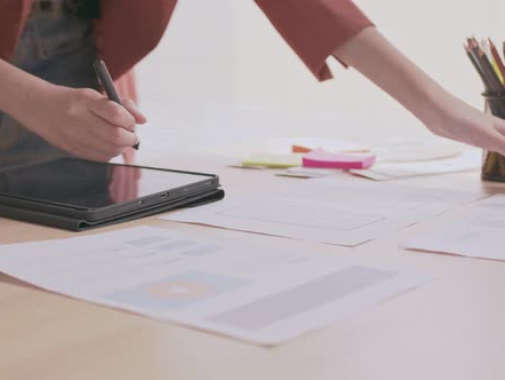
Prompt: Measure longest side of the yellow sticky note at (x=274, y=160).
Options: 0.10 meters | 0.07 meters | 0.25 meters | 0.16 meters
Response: 0.07 meters

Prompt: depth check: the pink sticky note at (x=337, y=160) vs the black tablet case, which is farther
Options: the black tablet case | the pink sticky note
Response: the pink sticky note

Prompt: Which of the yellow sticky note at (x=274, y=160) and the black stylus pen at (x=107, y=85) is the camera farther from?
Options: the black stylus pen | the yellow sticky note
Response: the yellow sticky note

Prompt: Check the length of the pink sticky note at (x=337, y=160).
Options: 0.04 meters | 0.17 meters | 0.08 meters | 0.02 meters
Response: 0.08 meters

